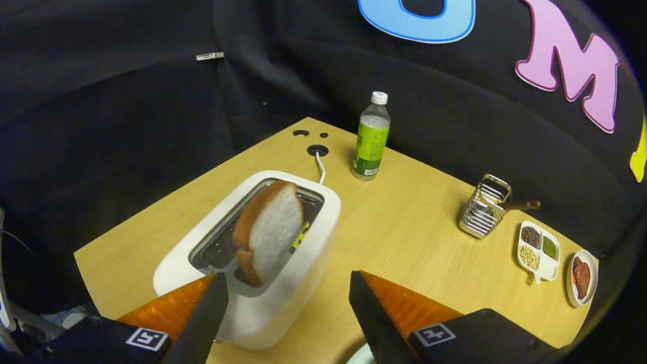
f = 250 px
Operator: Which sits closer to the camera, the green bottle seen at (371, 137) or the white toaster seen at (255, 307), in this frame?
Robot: the white toaster
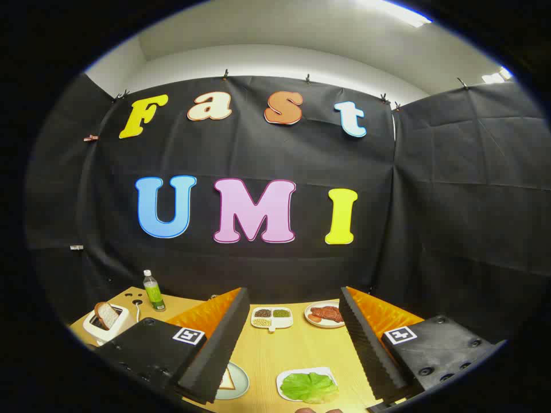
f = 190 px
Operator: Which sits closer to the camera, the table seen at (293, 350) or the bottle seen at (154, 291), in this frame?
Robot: the table
